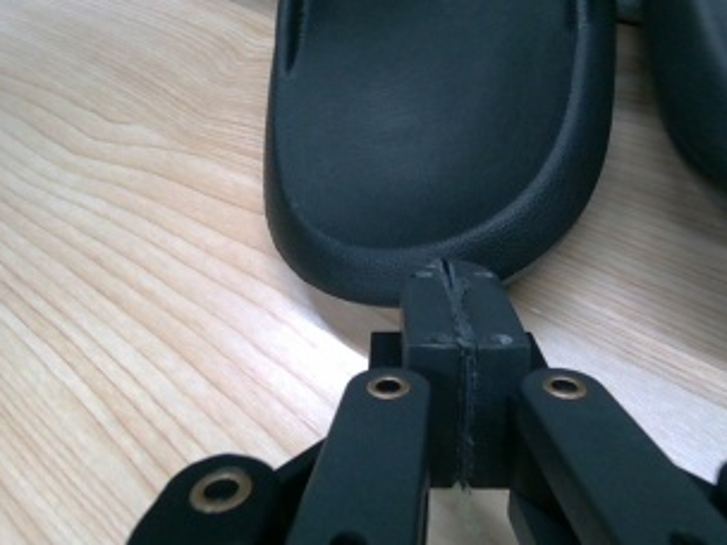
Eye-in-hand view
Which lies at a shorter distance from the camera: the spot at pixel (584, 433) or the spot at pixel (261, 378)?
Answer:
The spot at pixel (584, 433)
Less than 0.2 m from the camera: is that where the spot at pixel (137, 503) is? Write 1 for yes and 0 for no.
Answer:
1
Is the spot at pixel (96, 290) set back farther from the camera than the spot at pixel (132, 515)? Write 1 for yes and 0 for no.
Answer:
1
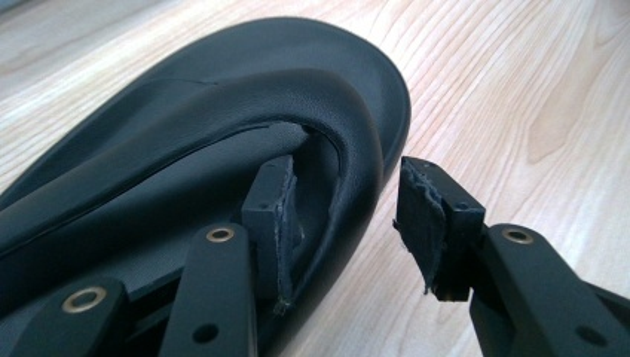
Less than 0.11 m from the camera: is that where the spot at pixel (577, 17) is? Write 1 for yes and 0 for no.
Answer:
0
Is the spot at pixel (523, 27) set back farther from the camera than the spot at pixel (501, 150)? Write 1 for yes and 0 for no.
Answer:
1
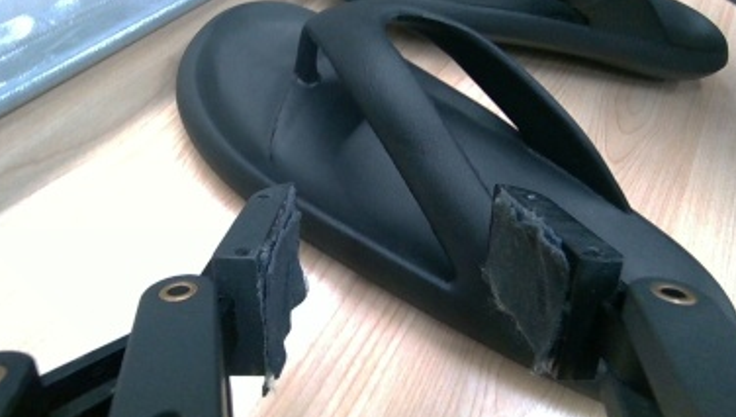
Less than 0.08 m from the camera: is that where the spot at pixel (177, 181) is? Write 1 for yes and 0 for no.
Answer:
0
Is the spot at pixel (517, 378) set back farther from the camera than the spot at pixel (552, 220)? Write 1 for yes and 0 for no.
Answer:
1
